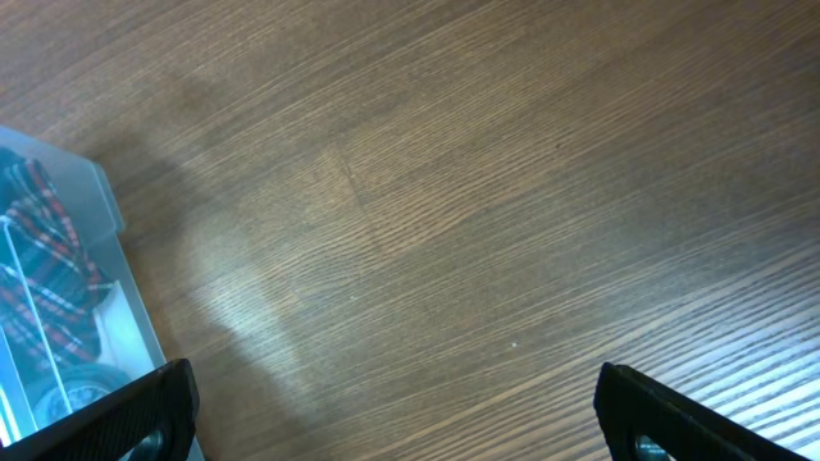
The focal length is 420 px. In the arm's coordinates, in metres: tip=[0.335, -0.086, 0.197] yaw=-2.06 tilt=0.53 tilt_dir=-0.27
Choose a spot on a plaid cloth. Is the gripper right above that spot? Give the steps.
Plaid cloth: pixel (69, 286)
Going straight down, the gripper lands at: (442, 302)
Gap right in the picture: about -0.250 m
Gap up in the picture: about 0.010 m
Picture right, in the arm's axes = (cos(yaw), sin(yaw)) = (cos(-2.06), sin(-2.06)) = (-0.470, -0.883)
Picture up, in the arm's axes = (-sin(yaw), cos(yaw)) = (0.883, -0.470)
Move = gap right * picture right + gap up * picture up = -0.250 * (-0.470, -0.883) + 0.010 * (0.883, -0.470) = (0.126, 0.216) m
New position = tip + move = (0.335, -0.086) + (0.126, 0.216) = (0.461, 0.130) m
Length of the move = sqrt(0.126^2 + 0.216^2) = 0.250 m
Lined up (within 0.02 m)? 0.250 >= 0.02, so no
